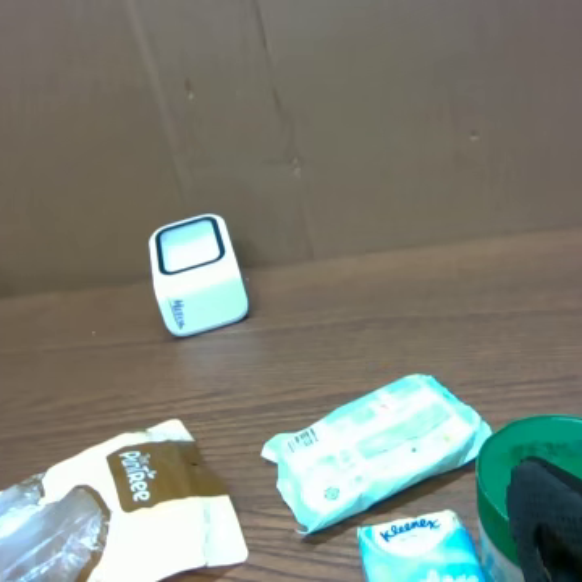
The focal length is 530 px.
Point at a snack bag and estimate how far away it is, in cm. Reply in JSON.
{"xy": [123, 518], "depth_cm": 30.0}
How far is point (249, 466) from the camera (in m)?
0.359
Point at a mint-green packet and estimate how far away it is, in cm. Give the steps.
Location: (403, 434)
Edge pixels: (280, 491), (467, 405)
Apparent size = √((467 - 280)² + (491 - 405)²) = 206 px
Physical size ≈ 12.6 cm
Distance = focal length · physical size / apparent size = 530 · 12.6 / 206 = 32.4 cm
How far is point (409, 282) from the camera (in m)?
0.533
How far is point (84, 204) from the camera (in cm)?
70.9
